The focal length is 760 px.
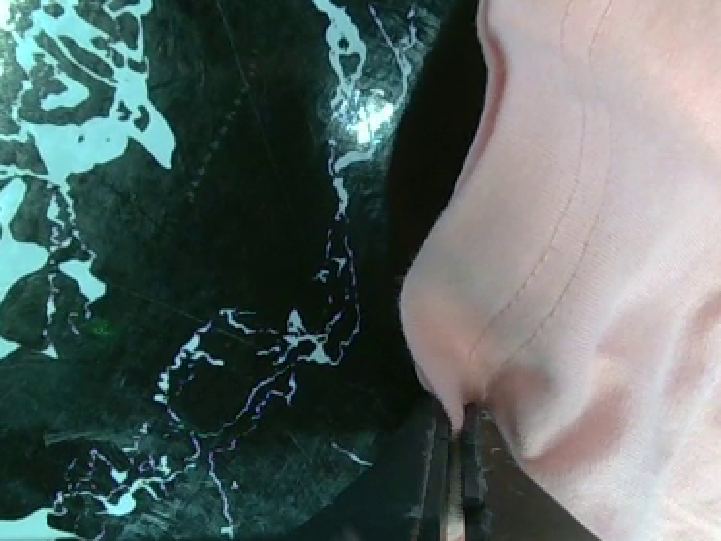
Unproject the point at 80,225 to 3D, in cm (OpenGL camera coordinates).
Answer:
(-4.4, 0.7, -12.7)

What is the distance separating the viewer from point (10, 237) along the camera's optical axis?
0.412 feet

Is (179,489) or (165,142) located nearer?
(165,142)

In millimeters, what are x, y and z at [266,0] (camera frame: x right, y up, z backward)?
(-14, 41, -121)

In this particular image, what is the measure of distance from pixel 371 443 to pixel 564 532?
0.235 ft

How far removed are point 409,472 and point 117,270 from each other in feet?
0.20

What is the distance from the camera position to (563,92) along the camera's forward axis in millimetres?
134

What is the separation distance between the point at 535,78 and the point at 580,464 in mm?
81

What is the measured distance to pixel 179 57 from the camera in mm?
122

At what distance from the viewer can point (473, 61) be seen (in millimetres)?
129

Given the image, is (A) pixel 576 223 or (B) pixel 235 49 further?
(A) pixel 576 223

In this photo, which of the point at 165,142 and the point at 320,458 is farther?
the point at 320,458

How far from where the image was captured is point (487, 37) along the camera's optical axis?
12.8 cm

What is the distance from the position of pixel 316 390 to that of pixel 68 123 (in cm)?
6.1

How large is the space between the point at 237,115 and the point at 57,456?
2.67 inches

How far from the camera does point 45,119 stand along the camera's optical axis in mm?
121

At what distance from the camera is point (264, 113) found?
0.13 meters

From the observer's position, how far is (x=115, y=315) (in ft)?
0.43

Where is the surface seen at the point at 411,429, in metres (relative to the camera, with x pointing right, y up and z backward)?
(0.009, -0.027, -0.126)

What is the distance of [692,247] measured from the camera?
14.8 centimetres
